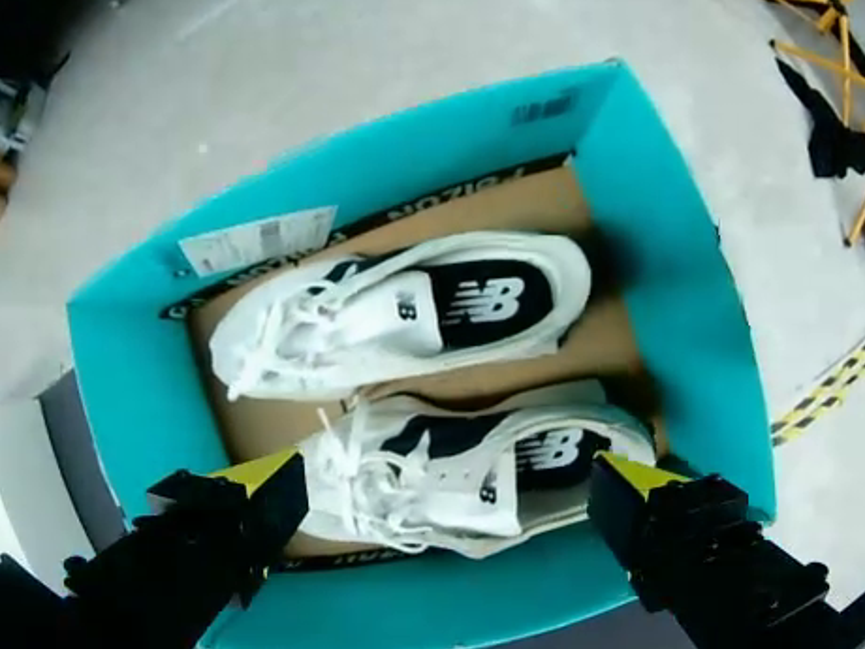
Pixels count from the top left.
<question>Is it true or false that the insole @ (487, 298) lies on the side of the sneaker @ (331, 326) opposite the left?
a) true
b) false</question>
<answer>a</answer>
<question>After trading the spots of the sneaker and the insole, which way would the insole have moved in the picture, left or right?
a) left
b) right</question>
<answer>a</answer>
